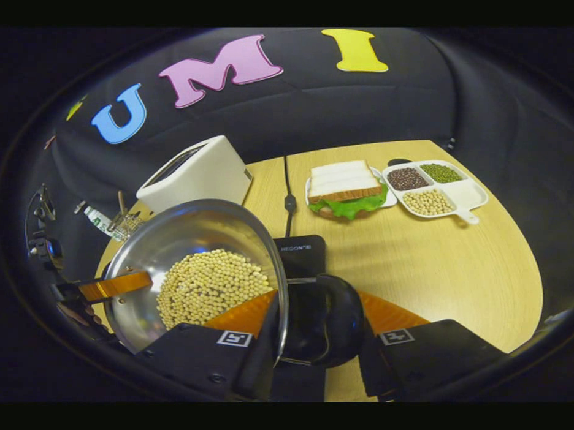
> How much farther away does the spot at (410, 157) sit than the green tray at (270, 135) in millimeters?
can't see any green tray
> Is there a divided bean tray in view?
yep
